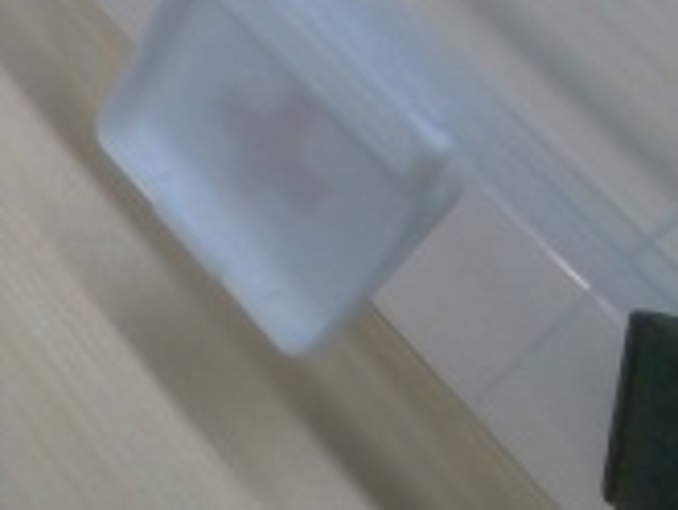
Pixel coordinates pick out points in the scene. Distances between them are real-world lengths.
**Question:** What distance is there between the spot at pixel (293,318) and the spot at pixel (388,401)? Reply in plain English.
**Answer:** I'd say 64 mm.

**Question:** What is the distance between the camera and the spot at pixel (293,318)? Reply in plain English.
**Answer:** Somewhere near 173 mm.

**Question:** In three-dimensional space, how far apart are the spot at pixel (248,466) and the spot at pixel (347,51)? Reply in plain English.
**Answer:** ~112 mm

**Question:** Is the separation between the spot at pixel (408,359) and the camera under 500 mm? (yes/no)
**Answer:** Yes.

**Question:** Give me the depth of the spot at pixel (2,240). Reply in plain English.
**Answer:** That's 231 mm.

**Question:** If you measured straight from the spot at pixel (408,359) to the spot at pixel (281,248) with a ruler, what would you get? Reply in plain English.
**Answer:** The distance is about 71 mm.

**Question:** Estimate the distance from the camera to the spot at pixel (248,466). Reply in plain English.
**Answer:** 217 mm.

